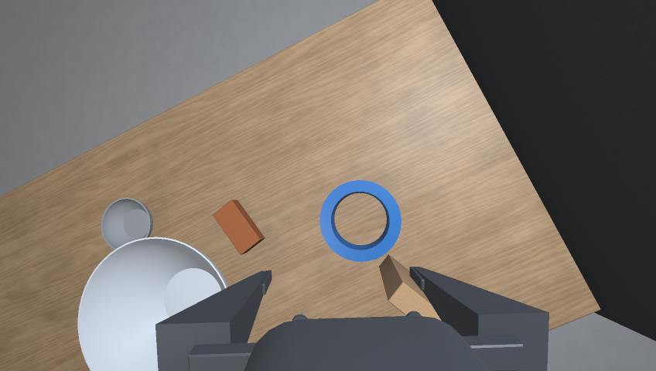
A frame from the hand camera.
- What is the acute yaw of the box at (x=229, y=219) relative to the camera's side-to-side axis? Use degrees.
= 52
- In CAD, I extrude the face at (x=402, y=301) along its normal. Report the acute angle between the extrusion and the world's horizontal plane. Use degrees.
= 90
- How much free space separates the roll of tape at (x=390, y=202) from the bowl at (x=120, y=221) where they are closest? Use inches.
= 10
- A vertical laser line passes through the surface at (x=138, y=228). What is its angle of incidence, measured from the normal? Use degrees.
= 0
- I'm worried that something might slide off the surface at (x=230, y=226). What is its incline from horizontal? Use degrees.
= 0
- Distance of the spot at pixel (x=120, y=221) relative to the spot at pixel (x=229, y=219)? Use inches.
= 7
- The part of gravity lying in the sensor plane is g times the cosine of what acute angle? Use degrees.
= 82
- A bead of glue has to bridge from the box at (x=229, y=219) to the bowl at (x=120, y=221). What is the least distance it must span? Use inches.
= 4
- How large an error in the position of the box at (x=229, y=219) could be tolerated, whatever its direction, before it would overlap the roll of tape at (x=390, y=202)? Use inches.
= 4
